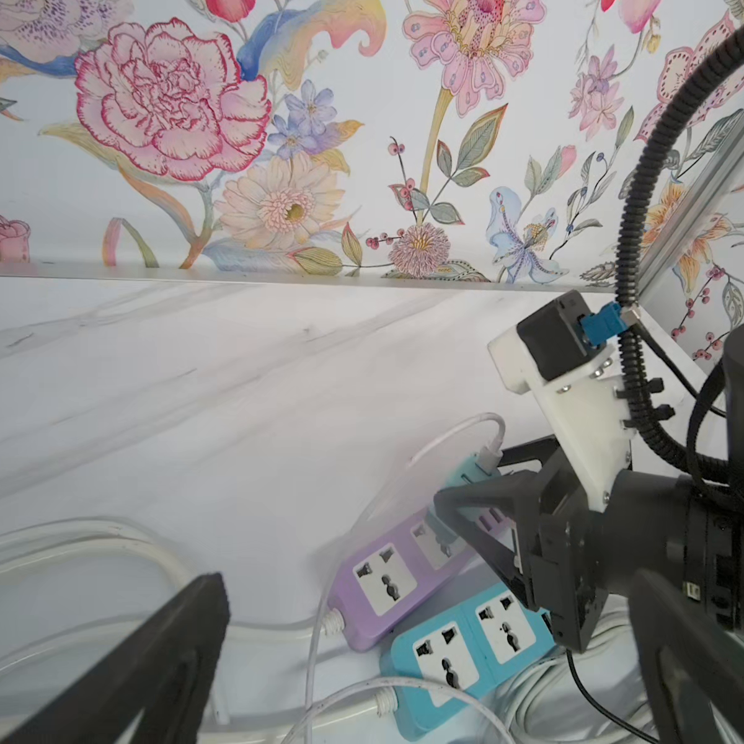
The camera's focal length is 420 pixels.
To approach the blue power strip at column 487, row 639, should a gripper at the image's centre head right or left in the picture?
right
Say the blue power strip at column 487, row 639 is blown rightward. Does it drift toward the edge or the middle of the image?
the edge
